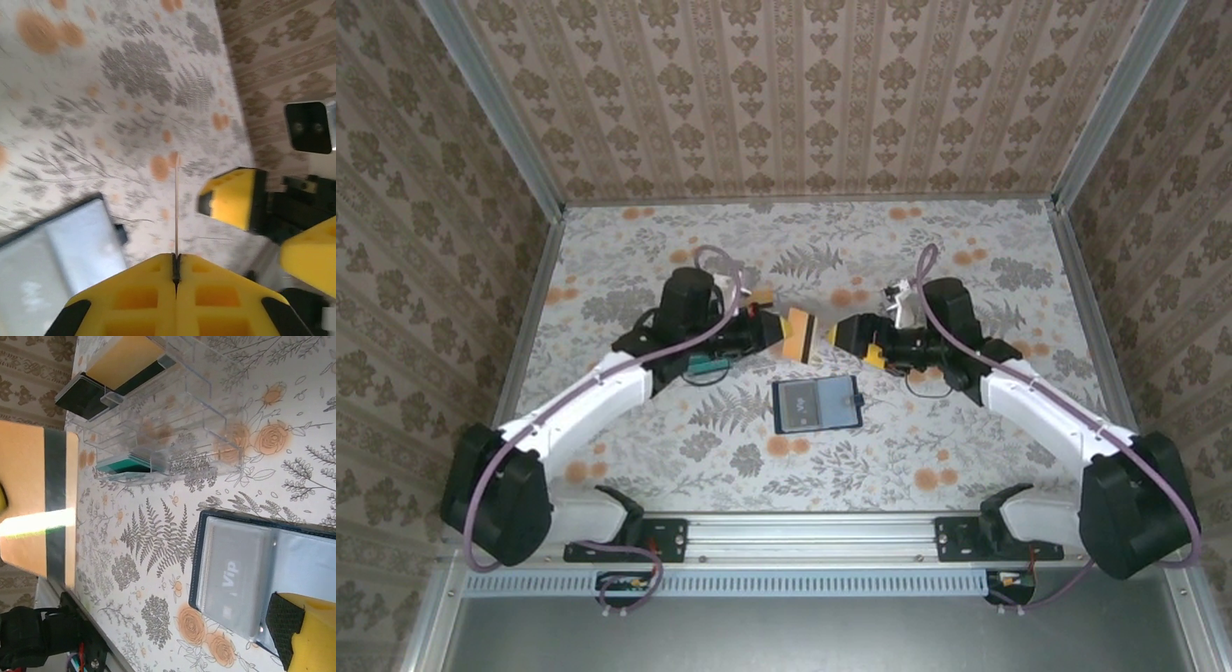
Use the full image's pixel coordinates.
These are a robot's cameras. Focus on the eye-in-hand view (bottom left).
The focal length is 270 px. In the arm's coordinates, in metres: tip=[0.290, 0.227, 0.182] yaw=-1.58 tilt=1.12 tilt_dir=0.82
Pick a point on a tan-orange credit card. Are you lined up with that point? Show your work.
Tan-orange credit card: at (30, 476)
Going straight down, the gripper lands at: (334, 582)
Offset right in the image ≈ -0.055 m
Offset up in the image ≈ 0.059 m
Image right, in the arm's axes = (cos(yaw), sin(yaw)) = (cos(-1.58), sin(-1.58)) = (-0.009, -1.000)
Image up, in the arm's axes = (-sin(yaw), cos(yaw)) = (1.000, -0.009)
Move = offset right × image right + offset up × image up = -0.055 × (-0.009, -1.000) + 0.059 × (1.000, -0.009) = (0.059, 0.054) m
Goal = tip + move = (0.290, 0.227) + (0.059, 0.054) = (0.349, 0.281) m
Distance to move = √(0.059² + 0.054²) = 0.080 m
Lined up (within 0.02 m)? 0.080 ≥ 0.02, so no
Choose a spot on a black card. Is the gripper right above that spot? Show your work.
Black card: at (79, 399)
Going straight down, the gripper lands at: (334, 582)
Offset right in the image ≈ -0.190 m
Offset up in the image ≈ 0.205 m
Image right, in the arm's axes = (cos(yaw), sin(yaw)) = (cos(-1.58), sin(-1.58)) = (-0.009, -1.000)
Image up, in the arm's axes = (-sin(yaw), cos(yaw)) = (1.000, -0.009)
Move = offset right × image right + offset up × image up = -0.190 × (-0.009, -1.000) + 0.205 × (1.000, -0.009) = (0.207, 0.188) m
Goal = tip + move = (0.290, 0.227) + (0.207, 0.188) = (0.497, 0.415) m
Distance to move = √(0.207² + 0.188²) = 0.280 m
Lined up (within 0.02 m)? 0.280 ≥ 0.02, so no
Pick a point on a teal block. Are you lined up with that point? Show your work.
Teal block: at (128, 464)
Going straight down, the gripper lands at: (334, 582)
Offset right in the image ≈ -0.181 m
Offset up in the image ≈ 0.132 m
Image right, in the arm's axes = (cos(yaw), sin(yaw)) = (cos(-1.58), sin(-1.58)) = (-0.009, -1.000)
Image up, in the arm's axes = (-sin(yaw), cos(yaw)) = (1.000, -0.009)
Move = offset right × image right + offset up × image up = -0.181 × (-0.009, -1.000) + 0.132 × (1.000, -0.009) = (0.134, 0.180) m
Goal = tip + move = (0.290, 0.227) + (0.134, 0.180) = (0.424, 0.407) m
Distance to move = √(0.134² + 0.180²) = 0.224 m
Lined up (within 0.02 m)? 0.224 ≥ 0.02, so no
